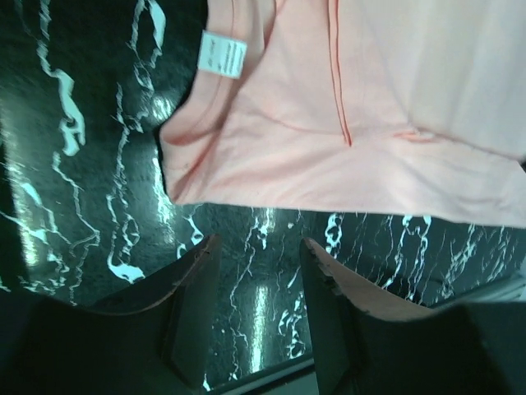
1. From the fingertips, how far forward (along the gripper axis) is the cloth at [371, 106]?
Along the gripper's pointing direction, the cloth at [371, 106] lies ahead of the fingertips by 197 millimetres.
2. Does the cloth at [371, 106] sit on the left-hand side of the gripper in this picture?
No
